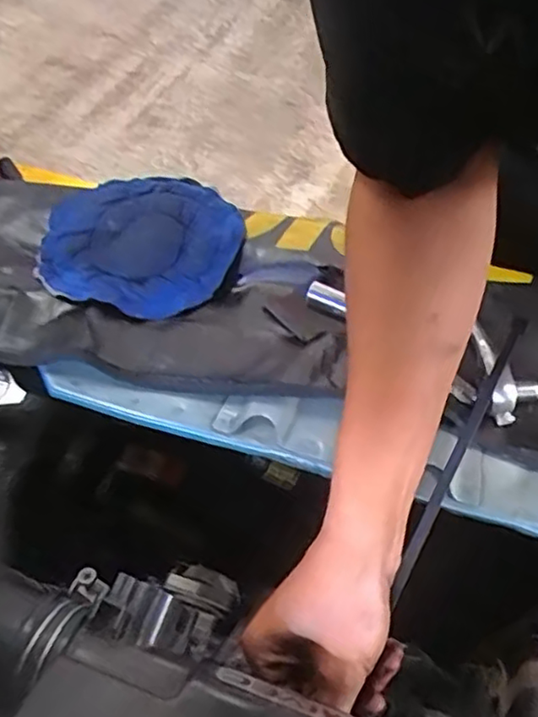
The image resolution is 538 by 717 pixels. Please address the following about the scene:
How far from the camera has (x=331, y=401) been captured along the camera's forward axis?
1.623 ft

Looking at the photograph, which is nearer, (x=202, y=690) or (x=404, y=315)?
(x=202, y=690)

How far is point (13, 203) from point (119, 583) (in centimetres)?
44.1

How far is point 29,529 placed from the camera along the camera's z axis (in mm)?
538

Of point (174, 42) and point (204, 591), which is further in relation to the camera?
point (174, 42)

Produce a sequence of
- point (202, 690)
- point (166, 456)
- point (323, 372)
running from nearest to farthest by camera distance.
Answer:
point (202, 690) < point (323, 372) < point (166, 456)

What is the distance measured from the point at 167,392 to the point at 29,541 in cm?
18.0

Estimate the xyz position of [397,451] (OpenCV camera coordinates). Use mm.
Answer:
(73, 53, 369)

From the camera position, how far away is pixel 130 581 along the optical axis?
356 millimetres

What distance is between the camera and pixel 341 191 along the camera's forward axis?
1903mm

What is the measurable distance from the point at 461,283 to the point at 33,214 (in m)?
0.448

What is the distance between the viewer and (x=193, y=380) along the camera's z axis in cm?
51.0

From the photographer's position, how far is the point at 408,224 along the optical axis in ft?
1.248

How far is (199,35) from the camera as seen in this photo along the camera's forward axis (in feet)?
7.763

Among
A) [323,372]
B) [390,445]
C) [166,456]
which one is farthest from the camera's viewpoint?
[166,456]

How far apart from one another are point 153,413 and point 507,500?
26.4 centimetres

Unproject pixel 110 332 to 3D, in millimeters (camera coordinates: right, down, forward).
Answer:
(-131, -21, 532)

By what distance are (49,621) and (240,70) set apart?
219.0 cm

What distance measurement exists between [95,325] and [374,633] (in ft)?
1.064

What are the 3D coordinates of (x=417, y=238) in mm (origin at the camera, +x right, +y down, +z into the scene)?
(86, -69, 379)

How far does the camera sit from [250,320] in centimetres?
56.3

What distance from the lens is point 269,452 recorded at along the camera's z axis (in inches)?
18.98
